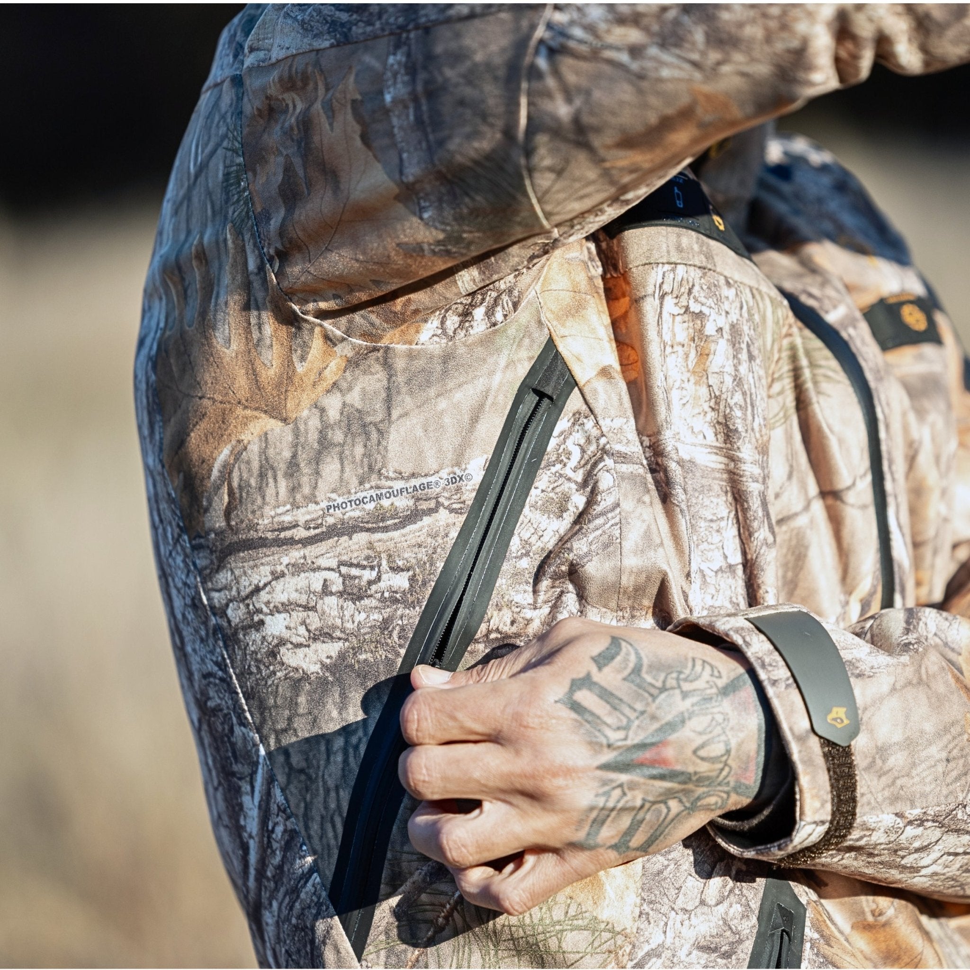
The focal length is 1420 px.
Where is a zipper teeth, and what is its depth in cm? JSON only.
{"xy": [485, 535], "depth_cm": 43.8}
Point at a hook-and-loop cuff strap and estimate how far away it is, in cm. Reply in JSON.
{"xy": [822, 713], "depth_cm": 41.3}
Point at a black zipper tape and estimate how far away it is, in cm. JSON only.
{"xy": [446, 634], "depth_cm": 43.7}
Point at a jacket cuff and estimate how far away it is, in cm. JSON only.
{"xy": [793, 739], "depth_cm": 40.9}
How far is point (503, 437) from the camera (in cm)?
44.0
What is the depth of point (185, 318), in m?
0.459
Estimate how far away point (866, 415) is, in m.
0.552
